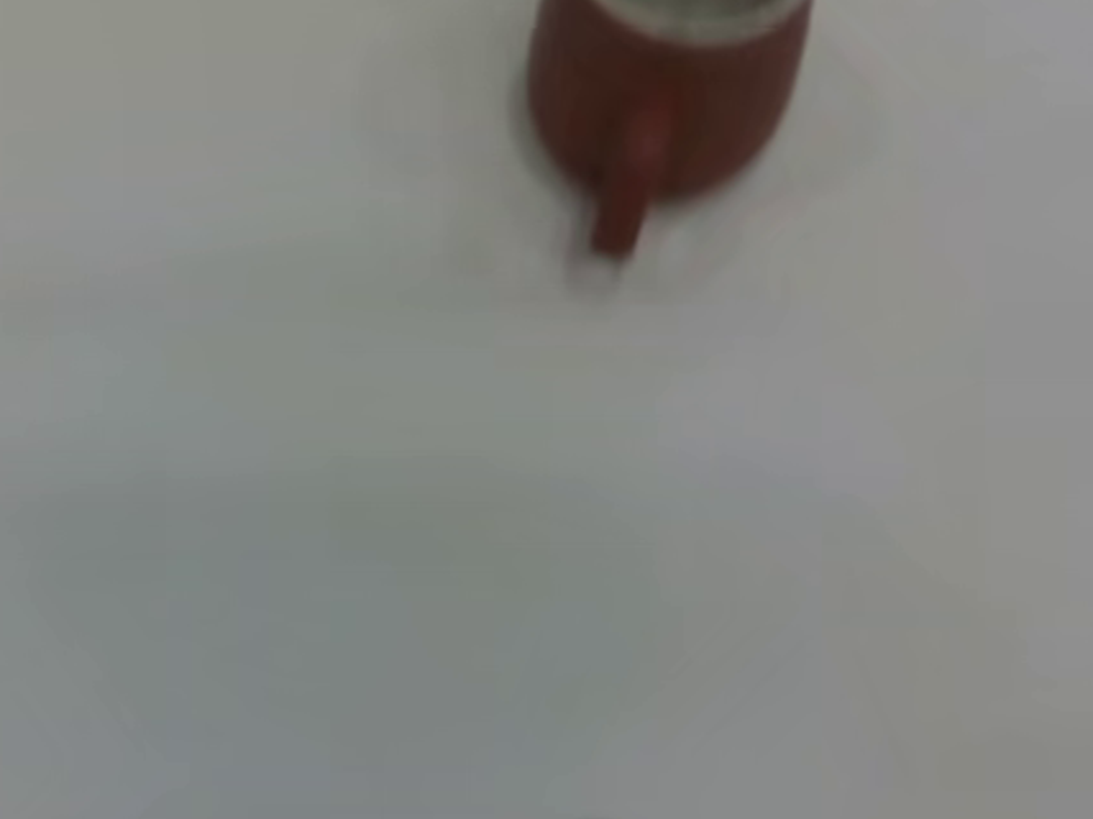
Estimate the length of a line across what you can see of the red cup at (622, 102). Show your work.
True span ~ 8.8 cm
Edge pixels: (531, 102), (787, 102)
Span in pixels = 787 - 531 = 256 px
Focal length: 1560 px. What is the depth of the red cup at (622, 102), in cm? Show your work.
Distance = focal length * true span / span in pixels = 1560 * 8.8 / 256 = 53.6 cm
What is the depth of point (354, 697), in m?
0.511
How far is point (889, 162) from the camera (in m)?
0.585
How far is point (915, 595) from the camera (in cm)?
52.3
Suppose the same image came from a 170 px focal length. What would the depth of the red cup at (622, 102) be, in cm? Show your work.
Distance = focal length * true span / span in pixels = 170 * 8.8 / 256 = 5.8 cm
